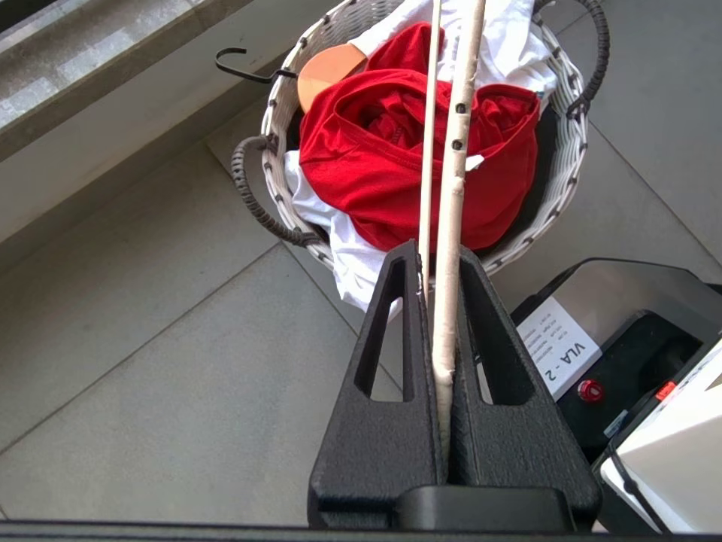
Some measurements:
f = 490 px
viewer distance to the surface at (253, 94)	36.5 inches
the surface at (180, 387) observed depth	33.7 inches
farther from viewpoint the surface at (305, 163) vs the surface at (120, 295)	The surface at (120, 295)
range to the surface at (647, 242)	36.1 inches
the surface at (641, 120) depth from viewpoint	37.5 inches
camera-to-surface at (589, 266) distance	24.9 inches
